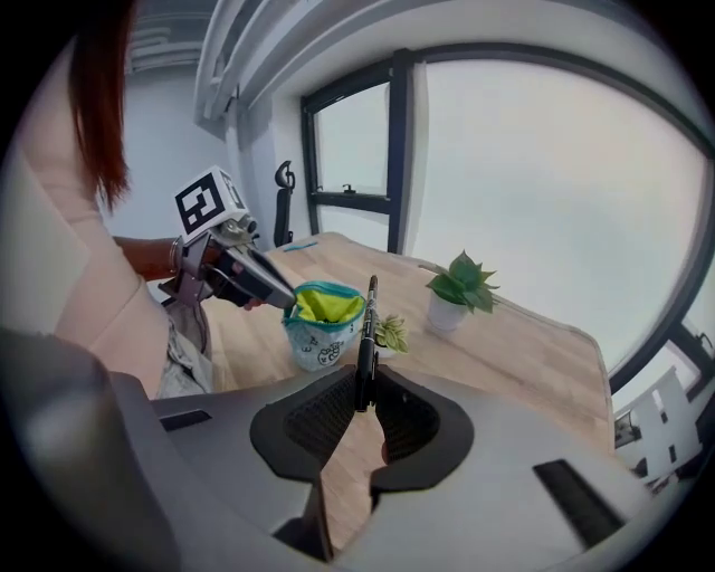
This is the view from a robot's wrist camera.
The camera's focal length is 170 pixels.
Pick the nearer of the spot at <263, 325> and the black pen located at <365, 325>. Format: JSON
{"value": "black pen located at <365, 325>"}

Pick the nearer of the spot at <509, 344> and the spot at <502, 250>. Format: JSON
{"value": "spot at <509, 344>"}

Pick the nearer of the spot at <234, 172> and the spot at <232, 220>. Format: JSON
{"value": "spot at <232, 220>"}

